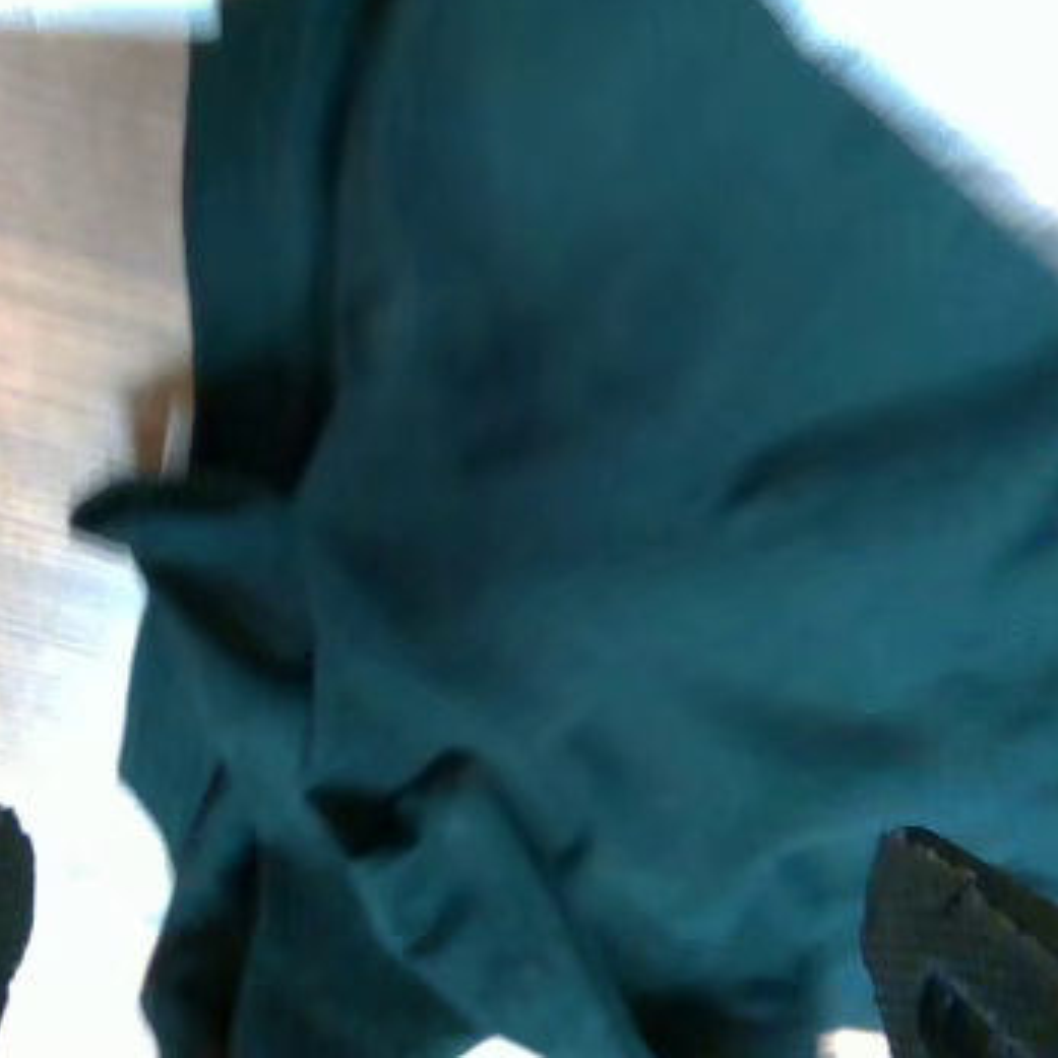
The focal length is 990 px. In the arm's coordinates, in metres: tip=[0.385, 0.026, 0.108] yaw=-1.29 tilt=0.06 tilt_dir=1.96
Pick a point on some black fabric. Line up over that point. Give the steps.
Black fabric: at (699, 553)
Going straight down, the gripper lands at: (485, 414)
Error right in the image ~ 0.046 m
Error up in the image ~ -0.029 m
Image right, in the arm's axes = (cos(yaw), sin(yaw)) = (cos(-1.29), sin(-1.29)) = (0.277, -0.961)
Image up, in the arm's axes = (-sin(yaw), cos(yaw)) = (0.961, 0.277)
Move = error right * image right + error up * image up = 0.046 * (0.277, -0.961) + (-0.029) * (0.961, 0.277) = (-0.015, -0.052) m
Target = tip + move = (0.385, 0.026) + (-0.015, -0.052) = (0.370, -0.026) m
Length of the move = sqrt((-0.015)**2 + (-0.052)**2) = 0.054 m
Lined up to begin with (within 0.02 m)? 0.054 >= 0.02, so no
